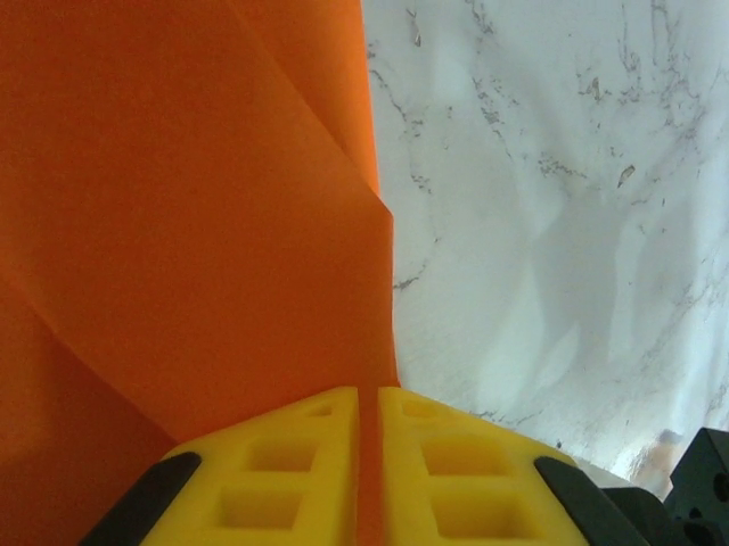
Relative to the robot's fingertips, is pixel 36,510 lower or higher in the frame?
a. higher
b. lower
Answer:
b.
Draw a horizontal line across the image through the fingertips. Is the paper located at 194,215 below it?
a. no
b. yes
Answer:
a.
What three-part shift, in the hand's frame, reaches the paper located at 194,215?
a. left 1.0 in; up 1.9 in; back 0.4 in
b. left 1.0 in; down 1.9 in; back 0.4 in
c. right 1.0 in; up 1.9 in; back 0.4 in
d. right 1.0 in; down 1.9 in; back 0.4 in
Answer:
a.
